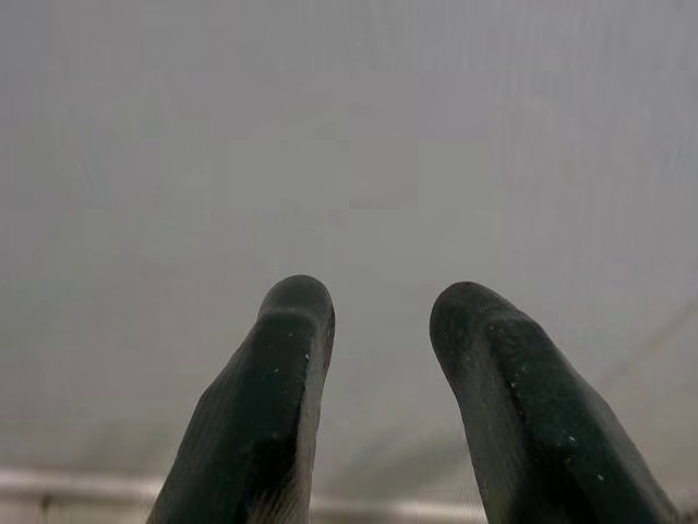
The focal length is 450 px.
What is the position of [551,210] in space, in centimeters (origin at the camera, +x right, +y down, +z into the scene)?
(10.9, -2.8, 24.8)

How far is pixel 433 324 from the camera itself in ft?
0.344

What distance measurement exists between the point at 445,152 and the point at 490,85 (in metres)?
0.037

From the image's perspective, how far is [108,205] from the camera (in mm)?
248

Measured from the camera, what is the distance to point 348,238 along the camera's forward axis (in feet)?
0.865

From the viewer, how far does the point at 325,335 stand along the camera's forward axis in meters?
0.084

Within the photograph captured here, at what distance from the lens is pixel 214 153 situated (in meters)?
0.221

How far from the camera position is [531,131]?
21.2 cm

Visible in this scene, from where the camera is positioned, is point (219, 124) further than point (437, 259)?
No

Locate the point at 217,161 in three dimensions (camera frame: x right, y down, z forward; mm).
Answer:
(-70, -50, 225)

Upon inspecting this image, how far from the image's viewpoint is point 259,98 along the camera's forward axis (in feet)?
0.655

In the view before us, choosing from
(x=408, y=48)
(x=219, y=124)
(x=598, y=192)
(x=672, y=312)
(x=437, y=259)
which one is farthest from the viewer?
(x=672, y=312)

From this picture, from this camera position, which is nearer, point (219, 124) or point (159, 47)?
point (159, 47)

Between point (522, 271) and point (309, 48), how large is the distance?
18.7cm

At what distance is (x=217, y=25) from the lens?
17.7 centimetres

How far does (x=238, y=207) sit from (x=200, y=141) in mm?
44

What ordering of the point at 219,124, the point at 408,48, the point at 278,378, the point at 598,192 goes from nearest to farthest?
the point at 278,378
the point at 408,48
the point at 219,124
the point at 598,192

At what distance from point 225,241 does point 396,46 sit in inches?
5.82

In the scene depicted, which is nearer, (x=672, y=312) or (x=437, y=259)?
(x=437, y=259)

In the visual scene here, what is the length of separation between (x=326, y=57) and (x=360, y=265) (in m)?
0.130

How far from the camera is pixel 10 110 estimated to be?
0.206 m

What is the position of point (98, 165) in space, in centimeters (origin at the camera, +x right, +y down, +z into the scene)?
(-13.2, -4.9, 22.8)

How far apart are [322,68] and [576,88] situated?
0.367 ft
